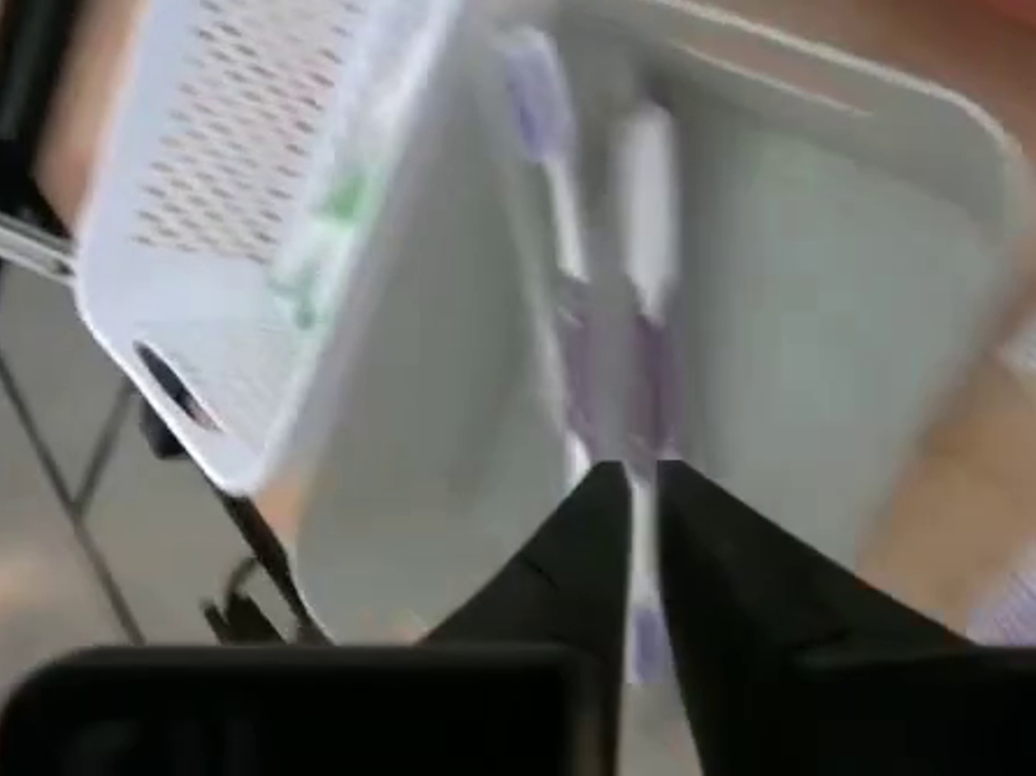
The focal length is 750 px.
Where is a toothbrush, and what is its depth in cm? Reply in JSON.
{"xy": [540, 91], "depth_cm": 20.1}
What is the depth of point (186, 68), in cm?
29.5
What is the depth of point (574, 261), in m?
0.238
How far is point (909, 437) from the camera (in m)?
0.211
